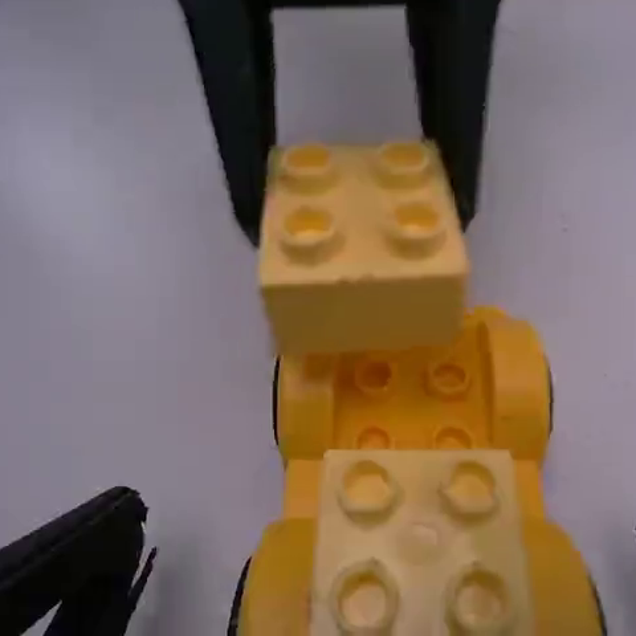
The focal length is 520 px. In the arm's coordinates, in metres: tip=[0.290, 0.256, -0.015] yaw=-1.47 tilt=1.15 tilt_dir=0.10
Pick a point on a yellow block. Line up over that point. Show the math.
Yellow block: at (476, 391)
Where the gripper would land: (394, 514)
Gap right in the image ≈ 0.018 m
Gap up in the image ≈ 0.027 m
Image right, in the arm's axes = (cos(yaw), sin(yaw)) = (cos(-1.47), sin(-1.47)) = (0.101, -0.995)
Image up, in the arm's axes = (-sin(yaw), cos(yaw)) = (0.995, 0.101)
Move = gap right * image right + gap up * image up = 0.018 * (0.101, -0.995) + 0.027 * (0.995, 0.101) = (0.029, -0.015) m
Goal = tip + move = (0.290, 0.256) + (0.029, -0.015) = (0.319, 0.241) m
Length of the move = sqrt(0.029^2 + (-0.015)^2) = 0.033 m
Already lined up (within 0.02 m)? 0.033 >= 0.02, so no
